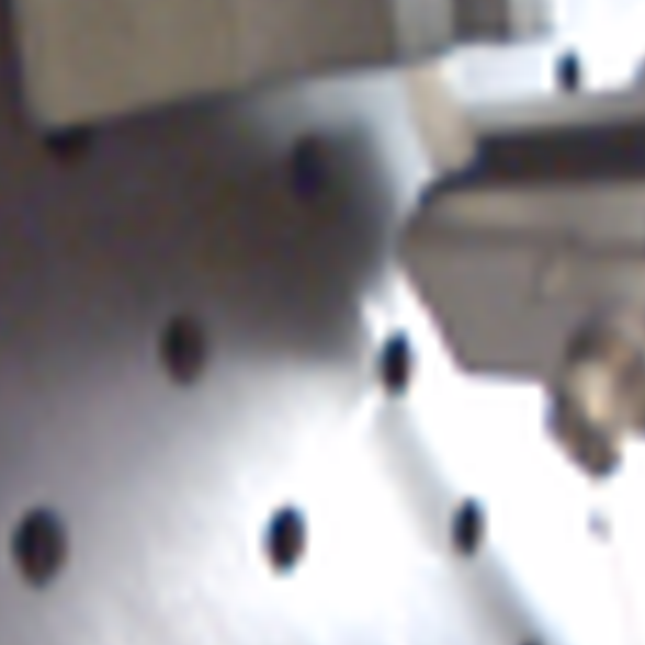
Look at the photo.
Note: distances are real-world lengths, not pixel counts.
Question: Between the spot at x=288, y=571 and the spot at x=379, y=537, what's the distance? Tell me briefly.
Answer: That's roughly 0.6 inches.

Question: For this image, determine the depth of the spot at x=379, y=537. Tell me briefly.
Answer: Roughly 6.3 inches from the viewpoint.

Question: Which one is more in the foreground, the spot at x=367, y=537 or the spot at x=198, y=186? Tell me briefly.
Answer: Looks like the spot at x=198, y=186.

